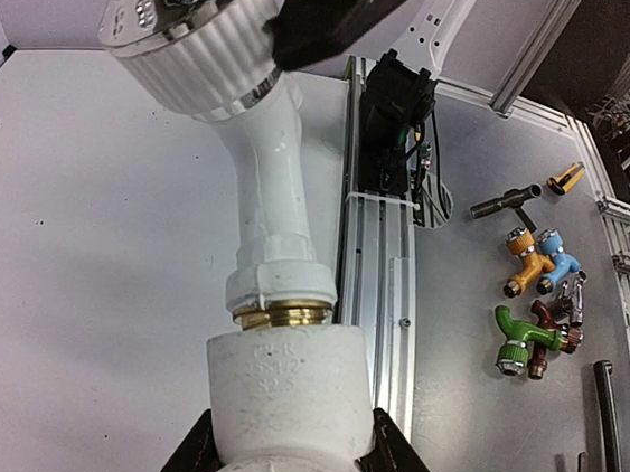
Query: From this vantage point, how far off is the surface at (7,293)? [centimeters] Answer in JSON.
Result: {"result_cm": 36.2}
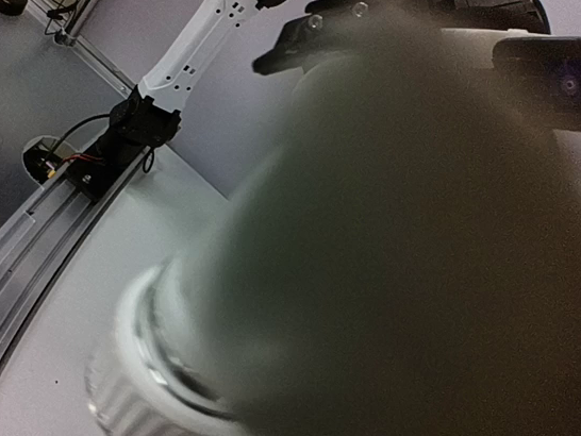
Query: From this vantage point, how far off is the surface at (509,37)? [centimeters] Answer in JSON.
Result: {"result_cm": 12.0}
